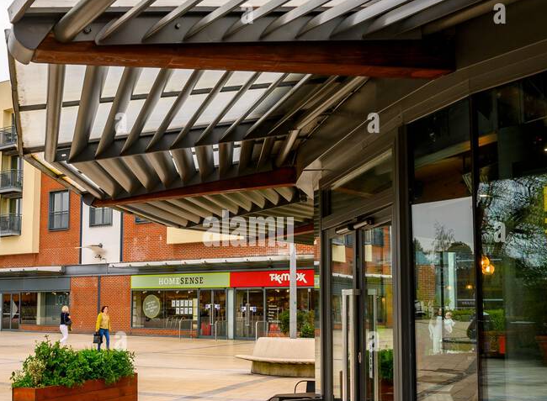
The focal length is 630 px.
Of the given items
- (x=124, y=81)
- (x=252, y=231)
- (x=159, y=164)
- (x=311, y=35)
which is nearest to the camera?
(x=311, y=35)

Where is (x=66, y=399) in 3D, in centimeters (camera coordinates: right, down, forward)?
(-266, 255, 773)

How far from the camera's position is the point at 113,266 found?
3161cm

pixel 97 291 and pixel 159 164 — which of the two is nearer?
pixel 159 164

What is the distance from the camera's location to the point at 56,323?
113 ft

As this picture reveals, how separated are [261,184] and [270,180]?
0.42 feet

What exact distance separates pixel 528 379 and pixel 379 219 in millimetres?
1671

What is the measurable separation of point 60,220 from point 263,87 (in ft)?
106

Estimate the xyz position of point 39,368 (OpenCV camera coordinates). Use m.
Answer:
(-2.91, 2.09, 7.53)

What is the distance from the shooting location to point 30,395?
7.31 metres

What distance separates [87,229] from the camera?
33.6 meters

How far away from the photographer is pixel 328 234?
18.6 ft

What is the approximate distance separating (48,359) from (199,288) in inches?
888

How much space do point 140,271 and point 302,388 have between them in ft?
66.3

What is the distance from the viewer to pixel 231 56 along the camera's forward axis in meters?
3.08

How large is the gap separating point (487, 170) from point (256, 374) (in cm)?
1262

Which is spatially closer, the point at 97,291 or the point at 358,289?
the point at 358,289

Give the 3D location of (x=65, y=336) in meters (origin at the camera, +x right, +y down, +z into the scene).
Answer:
(-8.17, 5.33, 23.90)

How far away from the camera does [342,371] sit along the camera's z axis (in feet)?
17.3

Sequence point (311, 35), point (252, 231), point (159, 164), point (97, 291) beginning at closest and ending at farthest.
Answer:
point (311, 35) → point (159, 164) → point (252, 231) → point (97, 291)

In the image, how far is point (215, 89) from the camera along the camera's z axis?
4288 millimetres

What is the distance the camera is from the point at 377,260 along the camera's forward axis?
4.56m
